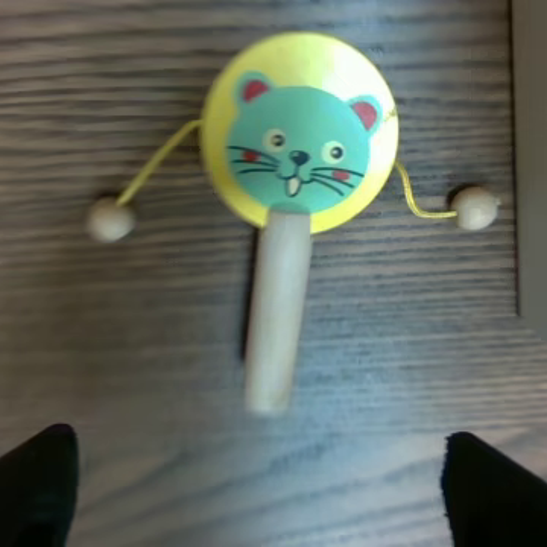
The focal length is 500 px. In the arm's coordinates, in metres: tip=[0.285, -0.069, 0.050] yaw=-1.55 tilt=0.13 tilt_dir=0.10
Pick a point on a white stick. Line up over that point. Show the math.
White stick: pixel (283, 257)
Spot straight below the gripper: (262, 344)
Gap right in the picture ~ 0.005 m
Gap up in the picture ~ 0.025 m
Picture right, in the arm's axes = (cos(yaw), sin(yaw)) = (cos(-1.55), sin(-1.55)) = (0.021, -1.000)
Picture up, in the arm's axes = (-sin(yaw), cos(yaw)) = (1.000, 0.021)
Move = gap right * picture right + gap up * picture up = 0.005 * (0.021, -1.000) + 0.025 * (1.000, 0.021) = (0.025, -0.004) m
Goal = tip + move = (0.285, -0.069) + (0.025, -0.004) = (0.310, -0.073) m
Distance to move = sqrt(0.025**2 + (-0.004)**2) = 0.025 m
Lined up before moving (within 0.02 m)? 0.025 >= 0.02, so no
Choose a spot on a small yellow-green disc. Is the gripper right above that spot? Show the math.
Small yellow-green disc: pixel (300, 131)
Spot straight below the gripper: (262, 344)
Gap right in the picture ~ 0.008 m
Gap up in the picture ~ 0.058 m
Picture right, in the arm's axes = (cos(yaw), sin(yaw)) = (cos(-1.55), sin(-1.55)) = (0.021, -1.000)
Picture up, in the arm's axes = (-sin(yaw), cos(yaw)) = (1.000, 0.021)
Move = gap right * picture right + gap up * picture up = 0.008 * (0.021, -1.000) + 0.058 * (1.000, 0.021) = (0.058, -0.007) m
Goal = tip + move = (0.285, -0.069) + (0.058, -0.007) = (0.343, -0.076) m
Distance to move = sqrt(0.058**2 + (-0.007)**2) = 0.058 m
Lined up (within 0.02 m)? 0.058 >= 0.02, so no
